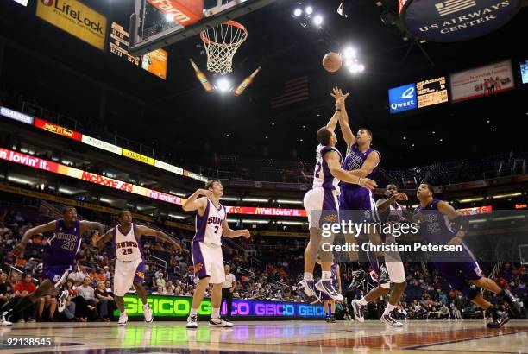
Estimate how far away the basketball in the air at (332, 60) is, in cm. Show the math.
Edge pixels: (331, 51), (331, 72)
Actual span ≈ 32.0 cm
Span in pixels = 72 − 51 = 21 px
Focal length ≈ 440 px
Distance = focal length × actual span ÷ span in pixels = 440 × 32.0 ÷ 21 = 670.5 cm
